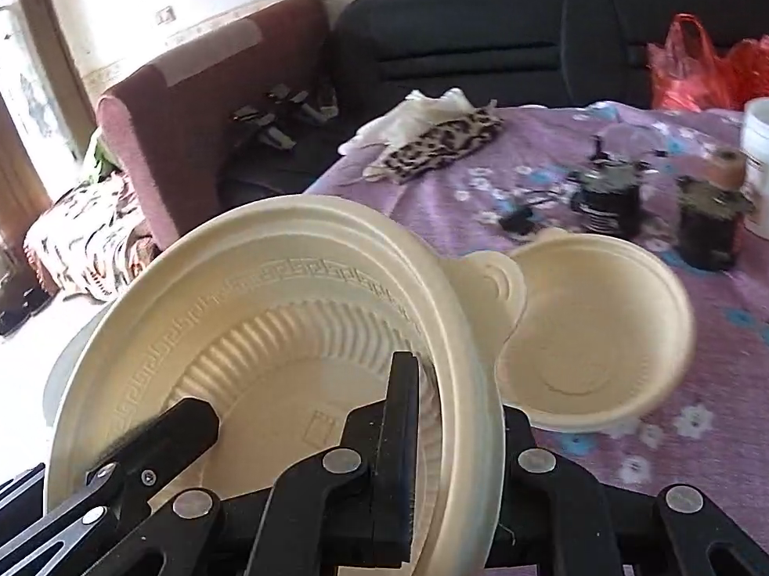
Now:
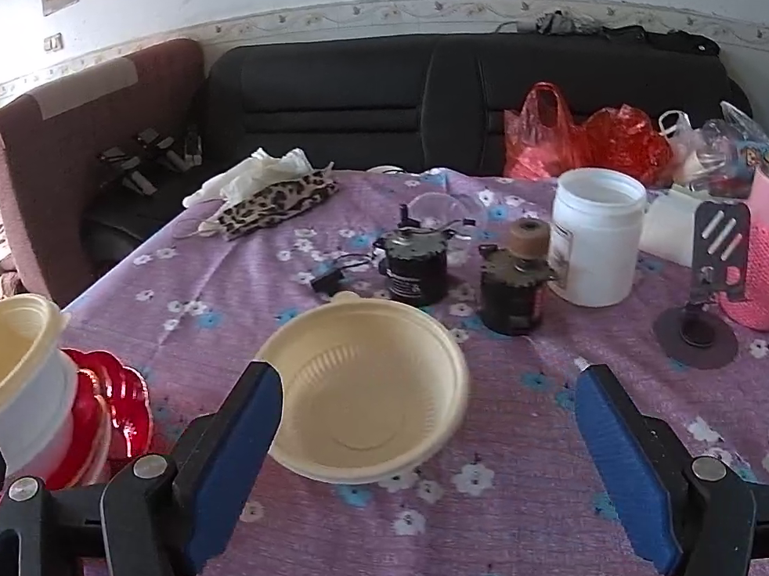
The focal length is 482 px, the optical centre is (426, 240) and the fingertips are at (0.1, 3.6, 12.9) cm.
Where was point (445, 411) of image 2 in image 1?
[671, 349]
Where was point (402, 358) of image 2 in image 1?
[619, 295]
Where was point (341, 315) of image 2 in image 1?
[552, 252]
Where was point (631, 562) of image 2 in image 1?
out of view
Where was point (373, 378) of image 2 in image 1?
[588, 317]
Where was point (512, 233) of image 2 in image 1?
[713, 163]
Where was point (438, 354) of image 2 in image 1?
[658, 290]
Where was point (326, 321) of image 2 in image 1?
[537, 258]
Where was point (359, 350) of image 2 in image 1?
[570, 288]
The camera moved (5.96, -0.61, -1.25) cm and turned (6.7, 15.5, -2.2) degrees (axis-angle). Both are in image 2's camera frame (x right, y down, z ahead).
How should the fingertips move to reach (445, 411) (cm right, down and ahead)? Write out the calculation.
Match in image 1: (671, 349)
Lens distortion: too large to triangulate
Estimated depth ≈ 28.8 cm
Right of the camera ≈ 1.1 cm
Down from the camera ≈ 10.7 cm
From the fingertips = (right, down, depth) - fingertips = (1.1, 10.7, 28.8) - (0.1, 3.6, 12.9) = (1.0, 7.1, 15.9) cm
Between the fingers? no
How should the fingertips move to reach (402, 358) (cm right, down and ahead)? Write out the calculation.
Match in image 1: (619, 295)
Lens distortion: too large to triangulate
Estimated depth ≈ 35.1 cm
Right of the camera ≈ -1.8 cm
Down from the camera ≈ 8.8 cm
From the fingertips = (right, down, depth) - fingertips = (-1.8, 8.8, 35.1) - (0.1, 3.6, 12.9) = (-1.9, 5.2, 22.2) cm
Between the fingers? no
